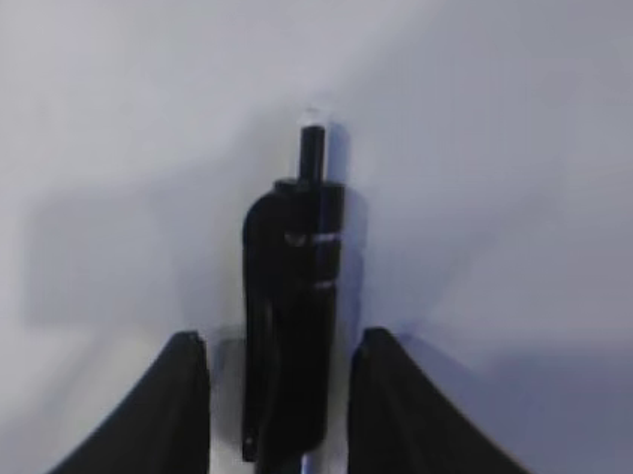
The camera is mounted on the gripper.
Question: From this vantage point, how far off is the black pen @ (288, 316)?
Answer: 11.7 cm

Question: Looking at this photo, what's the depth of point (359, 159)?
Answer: 12.4 cm

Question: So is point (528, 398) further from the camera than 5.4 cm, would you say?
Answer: yep

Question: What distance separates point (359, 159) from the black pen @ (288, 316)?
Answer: 2.9 cm

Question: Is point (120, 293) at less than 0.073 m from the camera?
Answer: nope

